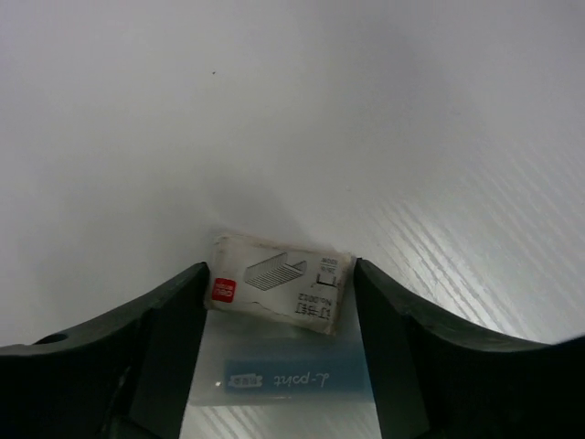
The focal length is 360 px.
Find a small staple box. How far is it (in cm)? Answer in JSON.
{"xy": [279, 286], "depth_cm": 13.4}
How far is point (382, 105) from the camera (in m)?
0.152
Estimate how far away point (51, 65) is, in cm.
15.6
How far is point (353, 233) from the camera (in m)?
0.150
